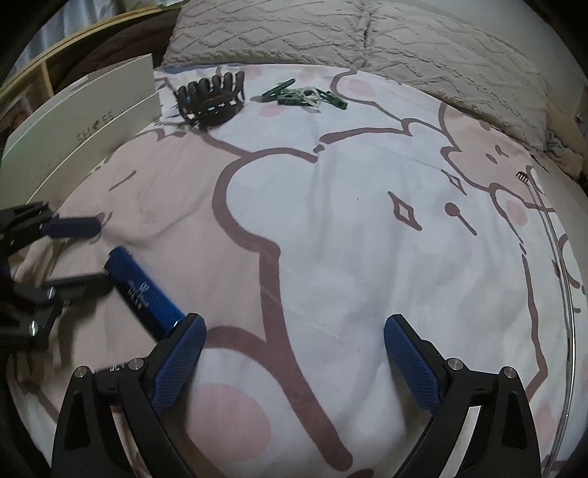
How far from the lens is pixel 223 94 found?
203 millimetres

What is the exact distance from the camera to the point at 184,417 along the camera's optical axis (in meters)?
0.078

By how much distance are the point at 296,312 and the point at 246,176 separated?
0.111 meters

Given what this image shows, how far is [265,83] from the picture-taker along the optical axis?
30.6 centimetres

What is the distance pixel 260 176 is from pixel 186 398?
0.154m

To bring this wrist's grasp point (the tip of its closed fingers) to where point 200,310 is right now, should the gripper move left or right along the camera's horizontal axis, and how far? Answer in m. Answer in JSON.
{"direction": "left", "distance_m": 0.051}

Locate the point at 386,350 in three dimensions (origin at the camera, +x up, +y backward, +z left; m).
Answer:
(-0.049, -0.099, -0.045)

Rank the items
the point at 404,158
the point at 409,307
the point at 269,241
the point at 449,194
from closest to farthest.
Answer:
the point at 409,307
the point at 269,241
the point at 449,194
the point at 404,158

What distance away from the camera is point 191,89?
0.188 m

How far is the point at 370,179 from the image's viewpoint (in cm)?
16.7

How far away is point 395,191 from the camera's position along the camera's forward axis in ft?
0.531

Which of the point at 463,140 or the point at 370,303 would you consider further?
the point at 463,140

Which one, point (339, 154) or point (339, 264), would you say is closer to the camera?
point (339, 264)

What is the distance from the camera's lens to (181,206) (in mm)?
149

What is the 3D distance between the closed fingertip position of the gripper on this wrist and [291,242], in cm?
4.3

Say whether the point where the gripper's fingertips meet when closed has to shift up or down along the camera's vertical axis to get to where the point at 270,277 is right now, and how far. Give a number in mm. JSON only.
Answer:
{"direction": "up", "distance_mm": 23}

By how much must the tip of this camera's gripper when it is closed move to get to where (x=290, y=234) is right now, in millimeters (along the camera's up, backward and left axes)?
(48, -6, 4)

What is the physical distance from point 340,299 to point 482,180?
0.803ft

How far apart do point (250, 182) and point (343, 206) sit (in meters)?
0.070

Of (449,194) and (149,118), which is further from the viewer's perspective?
(149,118)

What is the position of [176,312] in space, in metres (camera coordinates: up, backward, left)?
(-0.031, -0.104, 0.063)

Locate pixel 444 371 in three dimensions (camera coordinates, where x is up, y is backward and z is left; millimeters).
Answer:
(-43, -61, -54)

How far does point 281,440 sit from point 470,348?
0.115m

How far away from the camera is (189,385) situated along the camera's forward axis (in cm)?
8.7

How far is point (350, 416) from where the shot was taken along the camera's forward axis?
82 millimetres

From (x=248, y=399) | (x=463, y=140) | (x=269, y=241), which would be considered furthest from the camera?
(x=463, y=140)

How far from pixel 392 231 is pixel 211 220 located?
0.390ft
